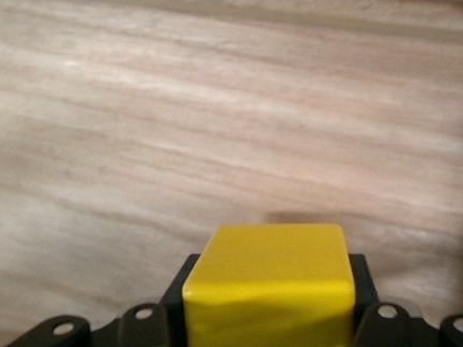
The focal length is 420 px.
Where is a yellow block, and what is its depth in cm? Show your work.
Location: (269, 288)
Edge pixels: (185, 307), (352, 307)
Span in pixels = 352 - 185 = 167 px
Real span ~ 4.4 cm
Depth = focal length * real span / span in pixels = 420 * 4.4 / 167 = 11.1 cm
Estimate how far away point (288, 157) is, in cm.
20.4
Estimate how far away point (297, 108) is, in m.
0.200
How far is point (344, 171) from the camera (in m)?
0.203
